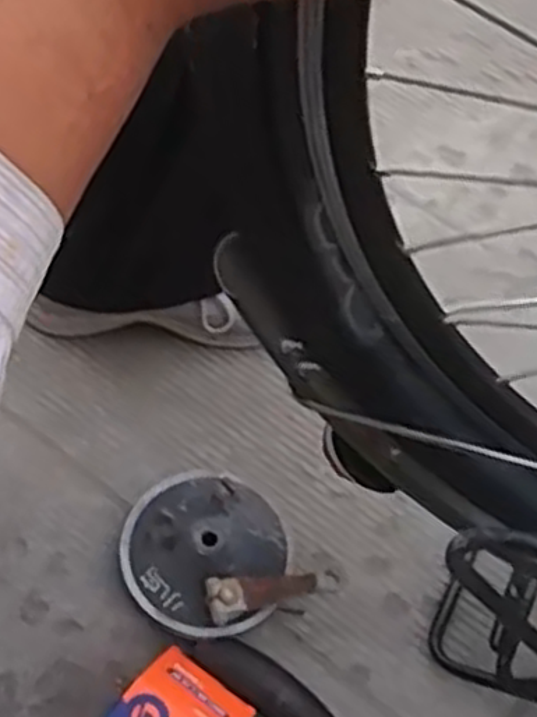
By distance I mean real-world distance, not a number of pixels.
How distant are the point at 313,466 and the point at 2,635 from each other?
281mm

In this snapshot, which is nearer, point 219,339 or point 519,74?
point 219,339

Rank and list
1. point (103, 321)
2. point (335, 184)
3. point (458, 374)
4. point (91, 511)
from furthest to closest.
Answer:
point (103, 321), point (91, 511), point (458, 374), point (335, 184)

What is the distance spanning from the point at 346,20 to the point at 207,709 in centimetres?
42.8

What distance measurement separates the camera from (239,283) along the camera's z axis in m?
0.517

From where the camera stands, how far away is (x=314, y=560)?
71.8 centimetres

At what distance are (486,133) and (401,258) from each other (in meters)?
0.514

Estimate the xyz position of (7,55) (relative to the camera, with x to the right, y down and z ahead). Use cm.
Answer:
(-6.5, -7.4, 23.7)

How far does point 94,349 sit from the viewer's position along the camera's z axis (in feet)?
2.576

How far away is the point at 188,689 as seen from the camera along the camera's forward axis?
61.0 centimetres

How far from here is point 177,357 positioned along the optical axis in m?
0.794

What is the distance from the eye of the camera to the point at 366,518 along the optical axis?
0.739 m

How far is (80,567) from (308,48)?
1.421ft

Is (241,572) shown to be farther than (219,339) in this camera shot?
No

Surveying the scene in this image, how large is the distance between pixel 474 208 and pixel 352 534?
1.151 feet

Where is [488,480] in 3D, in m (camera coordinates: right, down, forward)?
(0.130, 0.075, 0.569)

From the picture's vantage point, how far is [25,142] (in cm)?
24.4

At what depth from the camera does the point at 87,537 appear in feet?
2.305

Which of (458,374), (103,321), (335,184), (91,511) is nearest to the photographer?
(335,184)

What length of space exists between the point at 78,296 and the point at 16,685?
308 millimetres

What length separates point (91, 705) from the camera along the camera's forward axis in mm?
630

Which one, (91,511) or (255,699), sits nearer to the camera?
(255,699)

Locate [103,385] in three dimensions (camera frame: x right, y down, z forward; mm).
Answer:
(-138, 23, 771)
